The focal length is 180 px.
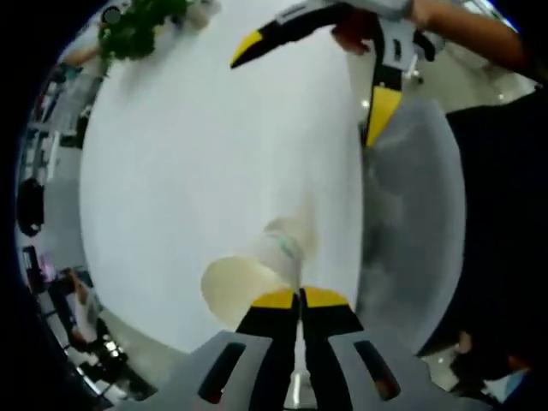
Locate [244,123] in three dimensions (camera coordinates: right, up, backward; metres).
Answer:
(-0.094, 0.171, -0.324)

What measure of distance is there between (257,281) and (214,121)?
357mm

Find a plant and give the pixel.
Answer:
[137, 26]

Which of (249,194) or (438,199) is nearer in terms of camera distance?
(438,199)

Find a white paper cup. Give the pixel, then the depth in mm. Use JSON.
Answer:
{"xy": [244, 278], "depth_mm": 96}

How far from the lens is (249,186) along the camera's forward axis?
0.333m

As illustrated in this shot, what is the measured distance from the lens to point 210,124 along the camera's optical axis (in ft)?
1.080

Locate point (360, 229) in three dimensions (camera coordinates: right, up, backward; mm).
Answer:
(129, -35, -323)

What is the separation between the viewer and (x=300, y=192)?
0.327 meters

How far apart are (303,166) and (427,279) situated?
0.303 metres

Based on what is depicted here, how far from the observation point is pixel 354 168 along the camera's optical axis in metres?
0.315

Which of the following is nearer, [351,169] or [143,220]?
[351,169]

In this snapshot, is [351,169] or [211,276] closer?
[211,276]

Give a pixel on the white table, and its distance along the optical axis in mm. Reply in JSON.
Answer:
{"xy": [197, 154], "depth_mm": 336}

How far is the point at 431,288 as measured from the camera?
0.221 metres

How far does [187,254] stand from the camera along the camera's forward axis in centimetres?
35.6

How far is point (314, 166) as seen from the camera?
32.1 centimetres

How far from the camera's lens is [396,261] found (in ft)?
0.978

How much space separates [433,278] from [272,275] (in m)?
0.289

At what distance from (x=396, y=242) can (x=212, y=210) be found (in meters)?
0.363
